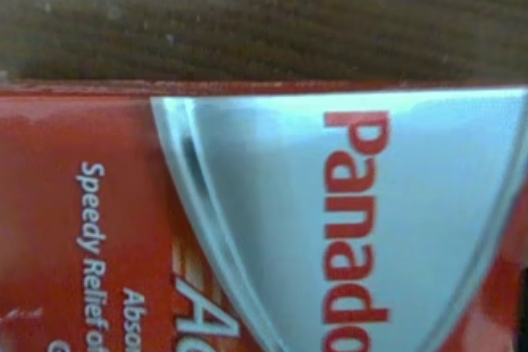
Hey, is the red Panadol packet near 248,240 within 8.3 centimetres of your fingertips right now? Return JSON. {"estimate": true}
